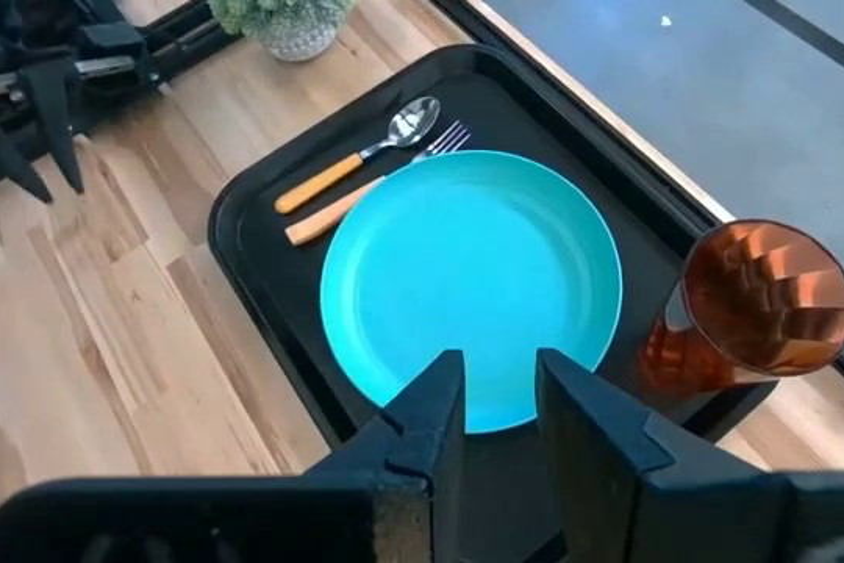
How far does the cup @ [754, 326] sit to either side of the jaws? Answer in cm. 20 cm to the right
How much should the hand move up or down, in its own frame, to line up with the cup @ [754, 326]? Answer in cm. 10 cm down
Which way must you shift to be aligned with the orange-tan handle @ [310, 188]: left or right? left
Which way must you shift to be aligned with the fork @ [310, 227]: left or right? left
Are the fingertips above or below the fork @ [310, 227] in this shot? below
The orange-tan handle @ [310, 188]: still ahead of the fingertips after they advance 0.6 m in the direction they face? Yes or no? no
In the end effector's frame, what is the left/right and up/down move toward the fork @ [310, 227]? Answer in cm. 15 cm to the left; 7 cm down
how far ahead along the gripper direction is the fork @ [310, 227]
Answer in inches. 15 in
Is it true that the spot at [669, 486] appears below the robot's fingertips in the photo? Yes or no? yes
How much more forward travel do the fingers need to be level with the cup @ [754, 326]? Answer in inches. 9 in
